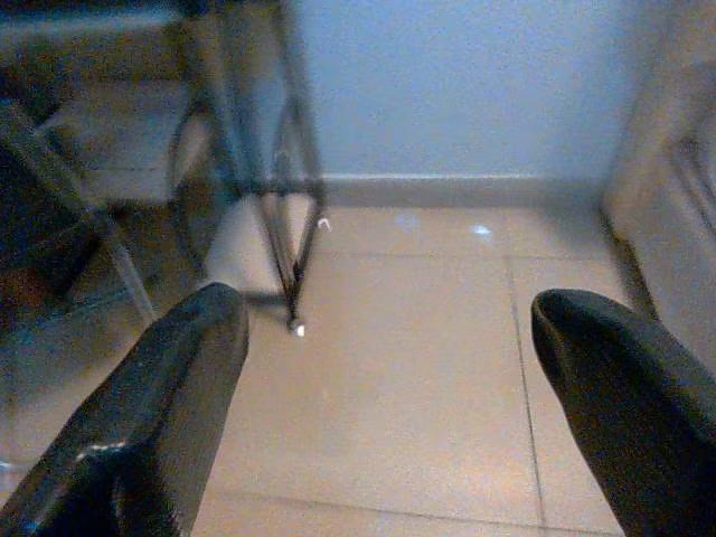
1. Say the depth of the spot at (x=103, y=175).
80.4 cm
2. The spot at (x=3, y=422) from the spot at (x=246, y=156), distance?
70.6 cm
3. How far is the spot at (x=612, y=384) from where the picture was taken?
7.2 cm
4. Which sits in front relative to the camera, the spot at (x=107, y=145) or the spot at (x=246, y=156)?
the spot at (x=107, y=145)
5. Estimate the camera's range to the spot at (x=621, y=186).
94.1 cm
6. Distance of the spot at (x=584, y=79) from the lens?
85.9 cm
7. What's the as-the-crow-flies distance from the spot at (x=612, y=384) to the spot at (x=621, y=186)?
102.2 cm
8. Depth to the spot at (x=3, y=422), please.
85.1 cm
